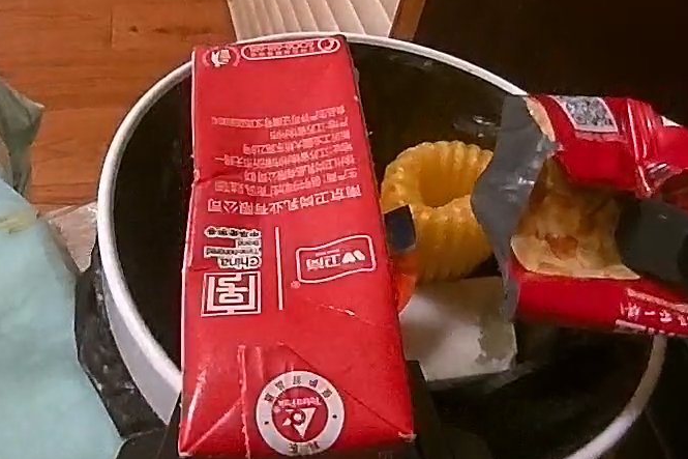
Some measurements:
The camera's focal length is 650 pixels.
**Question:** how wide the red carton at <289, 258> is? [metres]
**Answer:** 0.030 metres

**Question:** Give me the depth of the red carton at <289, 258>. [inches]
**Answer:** 3.7 inches

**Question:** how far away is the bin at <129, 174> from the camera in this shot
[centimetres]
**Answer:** 19.5 centimetres

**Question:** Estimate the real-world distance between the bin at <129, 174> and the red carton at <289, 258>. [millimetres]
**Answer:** 116 millimetres

